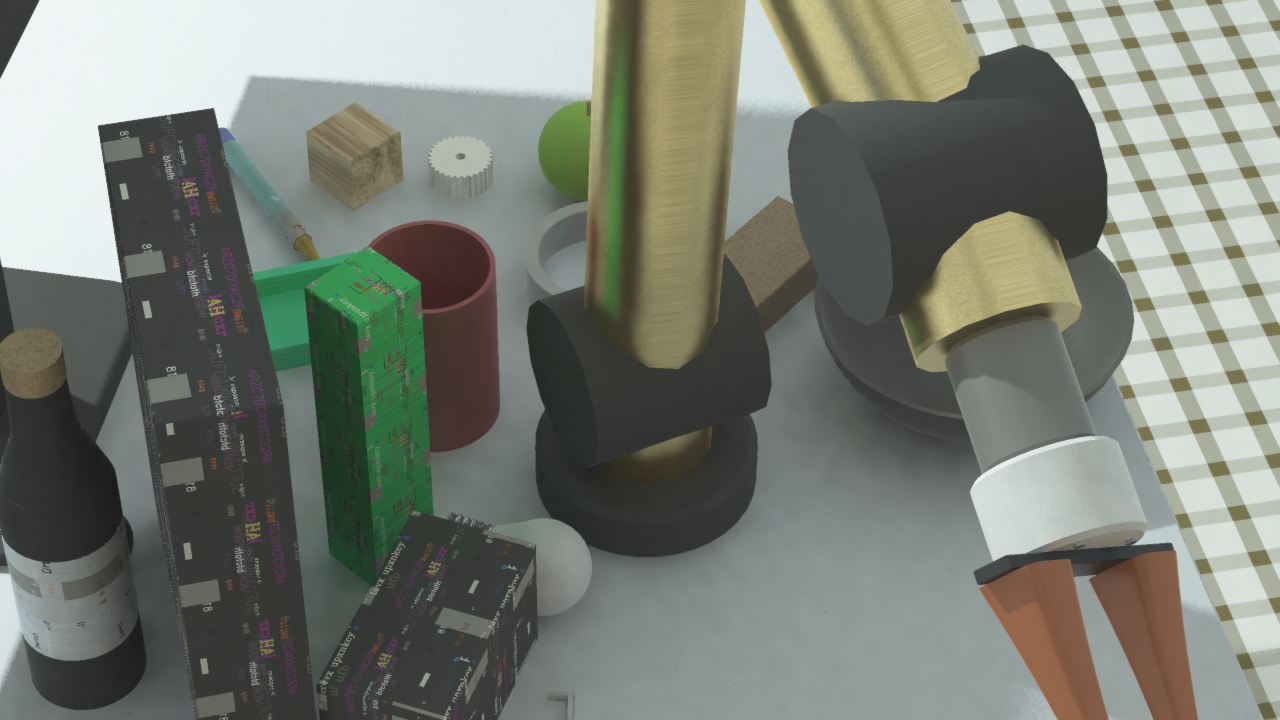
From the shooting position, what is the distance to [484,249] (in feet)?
5.401

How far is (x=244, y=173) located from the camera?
1832 mm

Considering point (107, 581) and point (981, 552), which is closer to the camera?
point (107, 581)

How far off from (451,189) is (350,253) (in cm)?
8.8

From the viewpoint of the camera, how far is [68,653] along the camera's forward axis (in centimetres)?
152.0

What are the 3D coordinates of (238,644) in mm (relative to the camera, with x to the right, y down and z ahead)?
(-190, 134, 1424)

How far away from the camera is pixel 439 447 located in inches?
66.19

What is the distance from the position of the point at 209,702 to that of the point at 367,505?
0.161 meters

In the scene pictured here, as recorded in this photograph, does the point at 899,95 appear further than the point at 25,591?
No

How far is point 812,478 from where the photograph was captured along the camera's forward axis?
1673mm

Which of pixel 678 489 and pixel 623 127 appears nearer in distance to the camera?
pixel 623 127

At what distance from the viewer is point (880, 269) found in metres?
1.218

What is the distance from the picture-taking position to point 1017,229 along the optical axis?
121.7cm

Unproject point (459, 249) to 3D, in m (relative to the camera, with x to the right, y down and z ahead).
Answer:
(-0.100, -0.061, 1.666)

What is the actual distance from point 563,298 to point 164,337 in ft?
0.940

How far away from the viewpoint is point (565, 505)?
1623 millimetres

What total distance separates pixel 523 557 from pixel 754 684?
0.143 m

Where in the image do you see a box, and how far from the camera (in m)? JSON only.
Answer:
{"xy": [369, 406], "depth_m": 1.514}

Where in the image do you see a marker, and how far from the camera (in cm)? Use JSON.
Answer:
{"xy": [267, 196], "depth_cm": 181.6}
